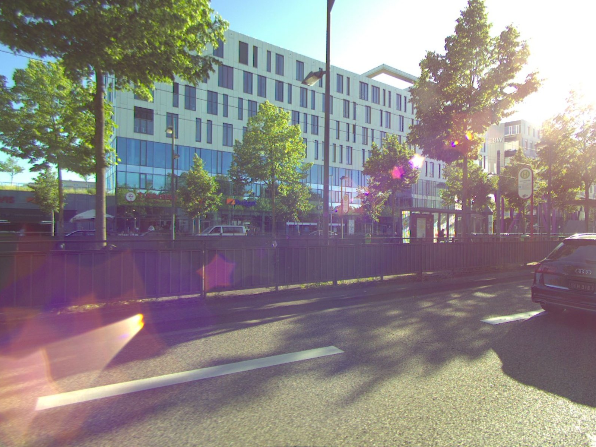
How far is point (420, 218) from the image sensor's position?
94.2 ft

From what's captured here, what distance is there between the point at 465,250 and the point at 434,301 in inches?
154

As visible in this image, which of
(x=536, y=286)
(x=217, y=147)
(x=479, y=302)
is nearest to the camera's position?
(x=536, y=286)

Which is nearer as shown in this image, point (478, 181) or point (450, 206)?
point (450, 206)

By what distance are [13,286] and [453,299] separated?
24.5 ft

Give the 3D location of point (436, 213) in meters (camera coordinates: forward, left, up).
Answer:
(30.31, -11.49, 0.82)

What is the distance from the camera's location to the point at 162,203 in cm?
4134

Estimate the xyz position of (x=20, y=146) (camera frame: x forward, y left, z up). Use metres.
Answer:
(13.84, 10.35, 2.76)

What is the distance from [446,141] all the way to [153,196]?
3629 centimetres

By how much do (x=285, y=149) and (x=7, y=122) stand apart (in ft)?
37.8

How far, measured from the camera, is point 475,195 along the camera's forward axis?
3080 centimetres

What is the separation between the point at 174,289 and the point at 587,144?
1845cm

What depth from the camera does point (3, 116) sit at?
14.0 metres

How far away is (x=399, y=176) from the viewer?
25.8 metres

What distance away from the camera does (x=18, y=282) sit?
4747 millimetres

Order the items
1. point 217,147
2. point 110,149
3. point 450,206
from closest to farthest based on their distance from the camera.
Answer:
point 110,149 → point 450,206 → point 217,147

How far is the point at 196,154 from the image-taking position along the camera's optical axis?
3017 centimetres

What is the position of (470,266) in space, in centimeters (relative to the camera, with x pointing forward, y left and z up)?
(1077, -511, -121)

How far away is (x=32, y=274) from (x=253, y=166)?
16185 millimetres

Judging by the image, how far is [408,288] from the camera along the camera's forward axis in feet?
26.4

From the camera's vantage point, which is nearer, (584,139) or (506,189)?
(584,139)

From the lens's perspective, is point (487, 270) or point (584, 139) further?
point (584, 139)

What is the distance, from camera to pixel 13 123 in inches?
527
